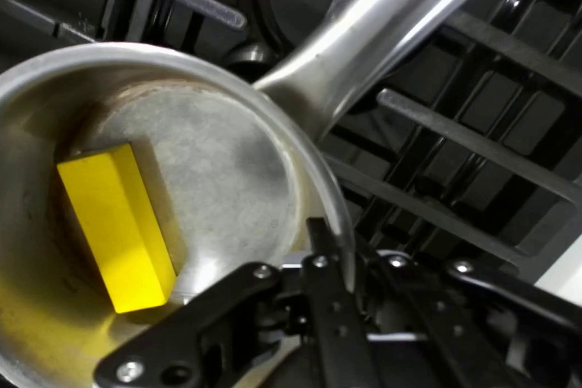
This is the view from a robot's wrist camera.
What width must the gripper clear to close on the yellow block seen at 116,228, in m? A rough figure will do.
0.04 metres

